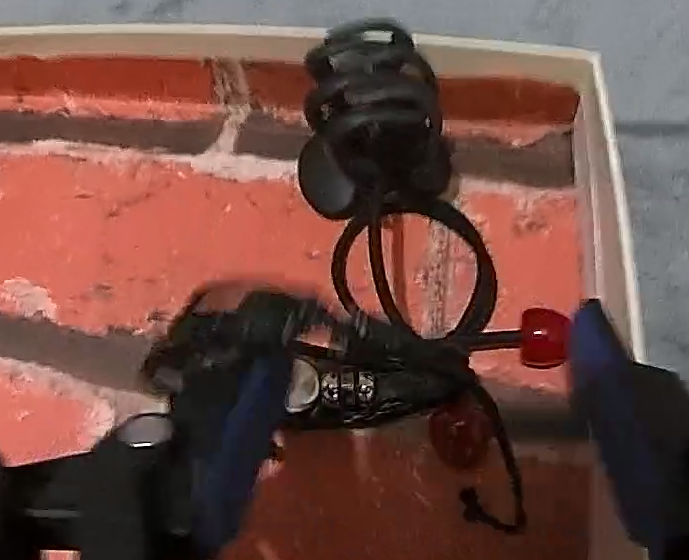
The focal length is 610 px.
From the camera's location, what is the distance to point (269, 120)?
0.663 ft

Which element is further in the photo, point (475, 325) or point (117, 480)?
point (475, 325)

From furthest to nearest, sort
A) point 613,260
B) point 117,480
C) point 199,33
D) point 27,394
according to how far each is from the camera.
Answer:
point 199,33, point 27,394, point 613,260, point 117,480

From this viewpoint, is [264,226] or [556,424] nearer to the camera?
[556,424]

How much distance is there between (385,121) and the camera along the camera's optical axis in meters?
0.15

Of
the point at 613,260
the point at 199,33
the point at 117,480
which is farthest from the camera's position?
the point at 199,33

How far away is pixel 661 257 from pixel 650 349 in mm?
31

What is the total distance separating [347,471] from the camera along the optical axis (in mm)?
149

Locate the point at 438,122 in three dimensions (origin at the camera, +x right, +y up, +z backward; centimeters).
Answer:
(2.4, 4.0, -15.2)

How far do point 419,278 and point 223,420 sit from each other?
0.10 meters

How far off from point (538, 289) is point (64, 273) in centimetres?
14.4

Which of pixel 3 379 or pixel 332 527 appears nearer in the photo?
pixel 332 527

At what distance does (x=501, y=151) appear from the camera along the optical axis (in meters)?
0.19

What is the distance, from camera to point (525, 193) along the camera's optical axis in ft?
0.59

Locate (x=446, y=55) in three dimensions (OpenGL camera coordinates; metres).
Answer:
(0.030, 0.067, -0.173)

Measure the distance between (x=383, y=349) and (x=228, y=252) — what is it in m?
0.06

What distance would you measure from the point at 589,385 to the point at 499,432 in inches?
2.22

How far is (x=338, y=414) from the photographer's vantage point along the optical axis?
0.15 meters

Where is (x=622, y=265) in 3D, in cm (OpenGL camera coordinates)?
(6.5, 0.2, -13.3)

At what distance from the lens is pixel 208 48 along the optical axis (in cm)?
18.8

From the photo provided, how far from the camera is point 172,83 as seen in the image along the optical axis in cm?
20.2

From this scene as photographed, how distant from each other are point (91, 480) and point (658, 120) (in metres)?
0.20

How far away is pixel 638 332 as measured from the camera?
0.12m
